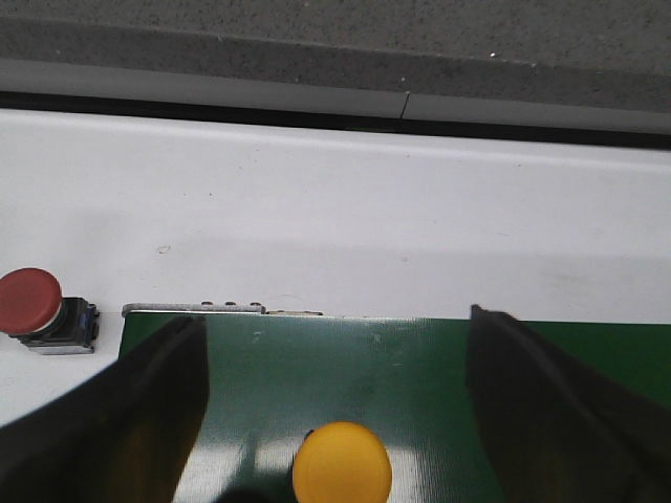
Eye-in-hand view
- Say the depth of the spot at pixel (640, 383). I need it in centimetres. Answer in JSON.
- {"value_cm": 29.4}
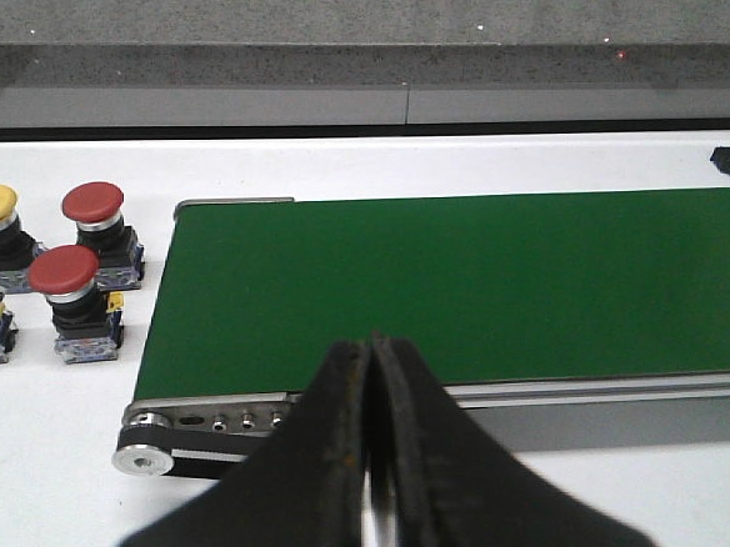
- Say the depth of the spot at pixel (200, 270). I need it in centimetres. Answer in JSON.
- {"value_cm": 36.7}
